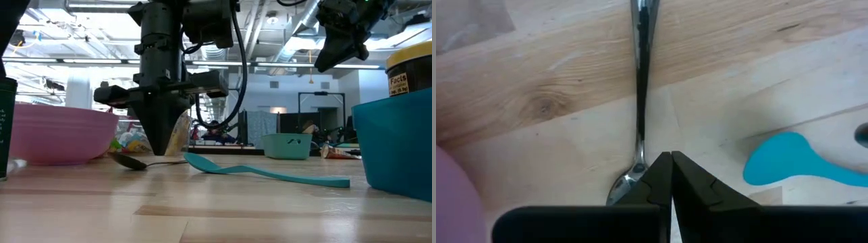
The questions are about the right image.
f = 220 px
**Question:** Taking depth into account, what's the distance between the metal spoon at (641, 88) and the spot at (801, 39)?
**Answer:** Measured point to point, the metal spoon at (641, 88) and the spot at (801, 39) are 3.3 inches apart.

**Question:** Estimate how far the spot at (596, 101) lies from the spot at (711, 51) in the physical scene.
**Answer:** The spot at (711, 51) and the spot at (596, 101) sit about 2.5 inches from each other.

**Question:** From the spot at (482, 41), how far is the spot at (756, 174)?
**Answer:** The spot at (482, 41) and the spot at (756, 174) sit about 6.0 inches from each other.

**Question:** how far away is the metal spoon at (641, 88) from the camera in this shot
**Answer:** As far as I can tell, the metal spoon at (641, 88) is 4.4 inches from the camera.

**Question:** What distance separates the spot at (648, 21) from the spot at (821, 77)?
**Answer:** The vector from the spot at (648, 21) to the spot at (821, 77) has a length of 3.8 inches.

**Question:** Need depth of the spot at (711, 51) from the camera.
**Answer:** The depth at the spot at (711, 51) is 4.2 inches.

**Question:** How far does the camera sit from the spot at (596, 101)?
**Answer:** From where the picture was taken, the spot at (596, 101) is about 4.4 inches away.

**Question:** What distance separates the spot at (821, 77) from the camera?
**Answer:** The image puts the spot at (821, 77) at a depth of 4.6 inches.

